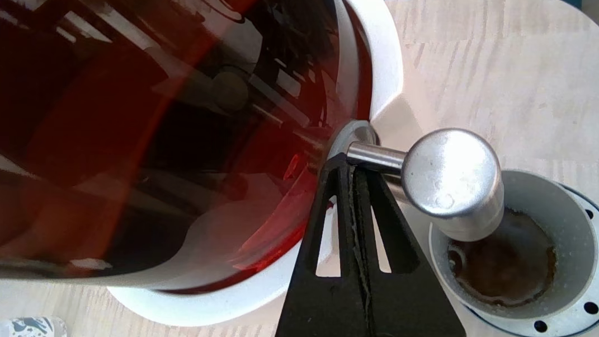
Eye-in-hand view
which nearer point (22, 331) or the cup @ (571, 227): cup @ (571, 227)
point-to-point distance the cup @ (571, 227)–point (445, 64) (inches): 10.2
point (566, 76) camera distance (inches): 13.8
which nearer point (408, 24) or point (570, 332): point (570, 332)
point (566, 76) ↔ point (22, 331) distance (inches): 28.5
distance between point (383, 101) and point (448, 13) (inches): 12.9
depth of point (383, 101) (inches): 6.2
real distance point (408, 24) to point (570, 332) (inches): 13.9
